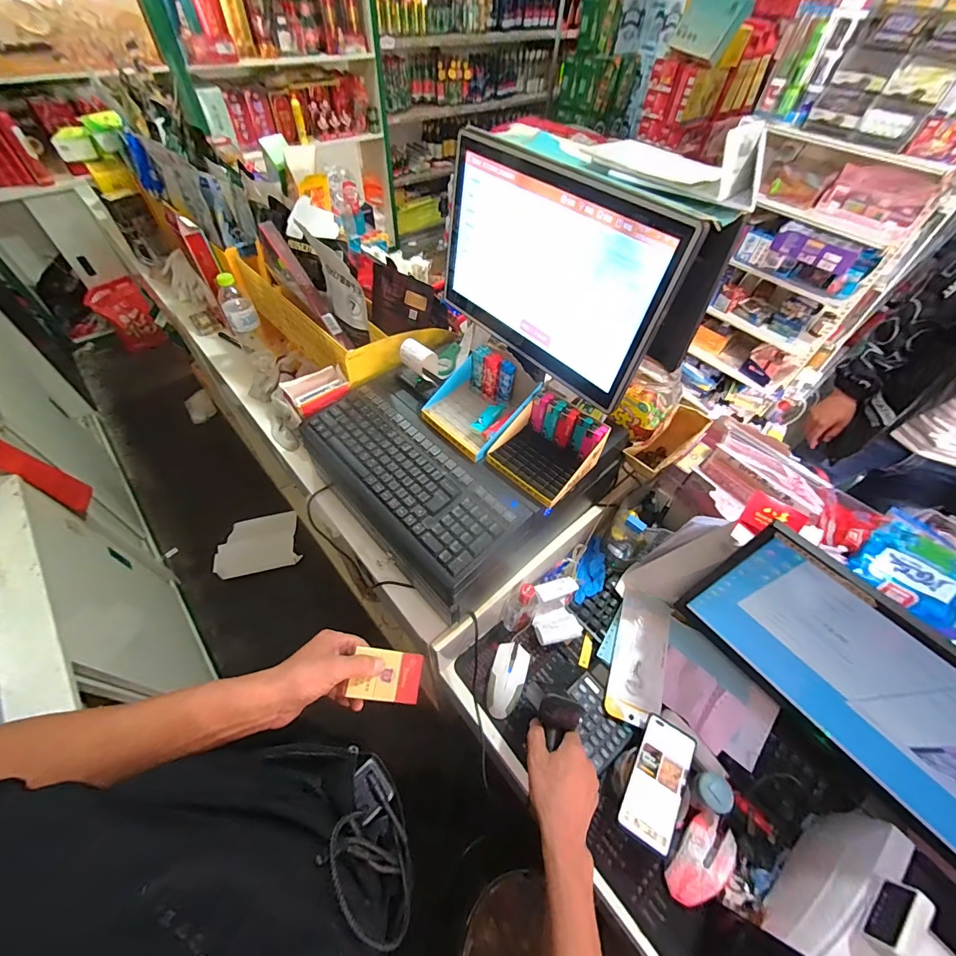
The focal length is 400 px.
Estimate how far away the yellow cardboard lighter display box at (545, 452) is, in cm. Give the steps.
Edge pixels: (578, 408), (516, 487)
True size across the line of sight ≈ 14.9 cm
Size in pixels = √((578 - 516)² + (487 - 408)²) = 100 px
Distance = focal length · true size / size in pixels = 400 · 14.9 / 100 = 59.6 cm
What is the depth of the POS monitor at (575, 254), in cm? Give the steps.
Edge pixels: (457, 142), (704, 242)
True size across the line of sight ≈ 37.3 cm
Size in pixels = √((704 - 457)² + (242 - 142)²) = 266 px
Distance = focal length · true size / size in pixels = 400 · 37.3 / 266 = 56.1 cm
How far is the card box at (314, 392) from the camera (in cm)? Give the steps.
Edge pixels: (286, 402), (343, 374)
True size across the line of sight ≈ 11.3 cm
Size in pixels = √((343 - 286)² + (402 - 374)²) = 64 px
Distance = focal length · true size / size in pixels = 400 · 11.3 / 64 = 70.6 cm
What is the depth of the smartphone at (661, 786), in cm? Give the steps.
Edge pixels: (674, 725), (641, 843)
True size across the line of sight ≈ 17.9 cm
Size in pixels = √((674 - 641)² + (843 - 725)²) = 123 px
Distance = focal length · true size / size in pixels = 400 · 17.9 / 123 = 58.2 cm
